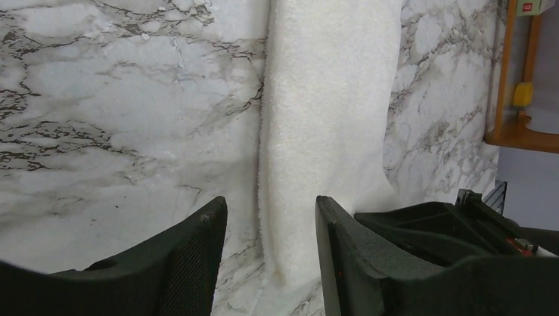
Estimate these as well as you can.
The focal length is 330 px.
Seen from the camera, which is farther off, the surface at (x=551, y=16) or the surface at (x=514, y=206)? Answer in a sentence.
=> Depth comparison of the surface at (x=551, y=16) and the surface at (x=514, y=206): the farther is the surface at (x=514, y=206).
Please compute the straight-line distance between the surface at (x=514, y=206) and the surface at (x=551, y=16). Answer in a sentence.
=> The direct distance between the surface at (x=514, y=206) and the surface at (x=551, y=16) works out to 410 millimeters.
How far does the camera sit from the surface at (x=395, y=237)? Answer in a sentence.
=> The distance from the camera to the surface at (x=395, y=237) is 262 millimeters.
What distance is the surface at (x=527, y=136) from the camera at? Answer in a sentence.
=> The surface at (x=527, y=136) lies at roughly 578 millimeters from the camera.
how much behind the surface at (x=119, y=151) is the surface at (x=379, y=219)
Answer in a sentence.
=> The range offset of the surface at (x=379, y=219) beyond the surface at (x=119, y=151) is 116 millimeters.
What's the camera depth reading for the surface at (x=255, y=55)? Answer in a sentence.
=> The estimated depth of the surface at (x=255, y=55) from the camera is 220 millimeters.
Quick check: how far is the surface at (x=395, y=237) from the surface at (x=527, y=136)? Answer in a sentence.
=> The direct distance between the surface at (x=395, y=237) and the surface at (x=527, y=136) works out to 487 millimeters.
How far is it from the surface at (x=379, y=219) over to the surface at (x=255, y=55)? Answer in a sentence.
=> The actual distance between the surface at (x=379, y=219) and the surface at (x=255, y=55) is close to 175 millimeters.
